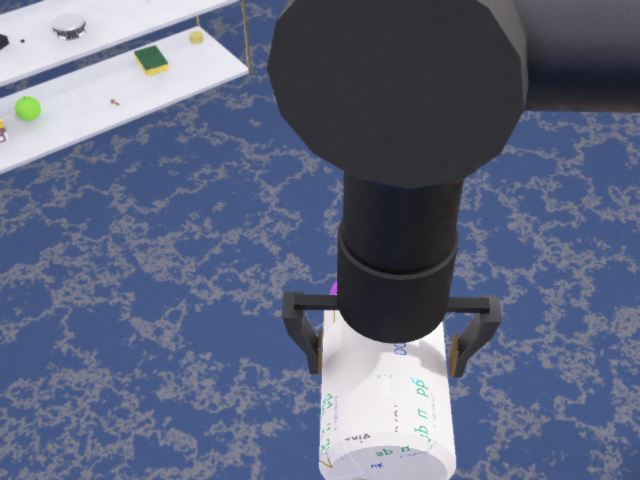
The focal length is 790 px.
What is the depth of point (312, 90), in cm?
32.8
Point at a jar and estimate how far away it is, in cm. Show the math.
Pixel: (384, 406)
Endpoints: (321, 394), (448, 394)
Size in the image = 448 - 321 = 127 px
Actual size ≈ 8.4 cm
Distance = focal length · actual size / size in the image = 790 · 8.4 / 127 = 52.3 cm
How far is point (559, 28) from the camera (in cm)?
29.9
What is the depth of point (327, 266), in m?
1.843
